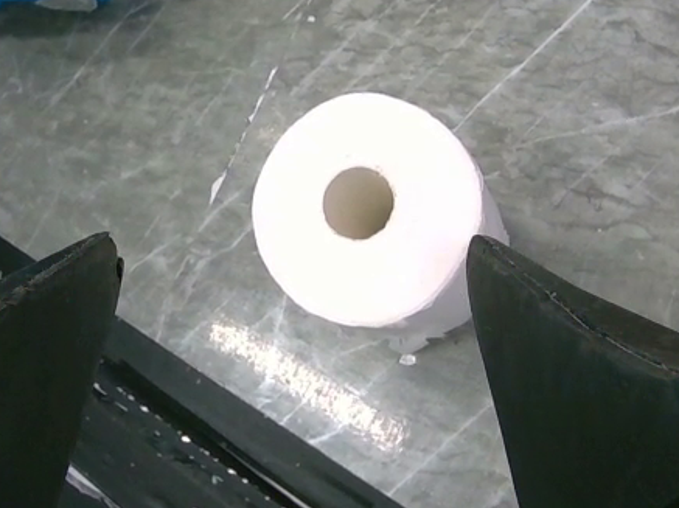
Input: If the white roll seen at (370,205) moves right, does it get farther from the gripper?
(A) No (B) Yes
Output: B
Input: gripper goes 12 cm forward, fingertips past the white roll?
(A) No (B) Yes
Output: B
